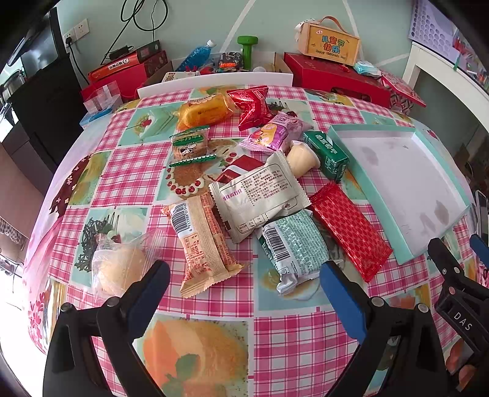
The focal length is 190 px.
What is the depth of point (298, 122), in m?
0.251
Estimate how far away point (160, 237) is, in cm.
19.7
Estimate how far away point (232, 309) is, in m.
0.159
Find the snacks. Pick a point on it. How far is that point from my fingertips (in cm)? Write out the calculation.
Where the fingertips would meet: pixel (243, 258), depth ≈ 13.1 cm
Snacks: pixel (257, 198), depth ≈ 18.1 cm
Ahead = object depth - fingertip depth = 18.1 - 13.1 = 5.0 cm
Right of the fingertips ≈ 1.3 cm
Down from the fingertips ≈ -4.5 cm
Total distance = sqrt(ahead^2 + right^2 + down^2) = sqrt(5.0^2 + 1.3^2 + (-4.5)^2) = 6.9 cm
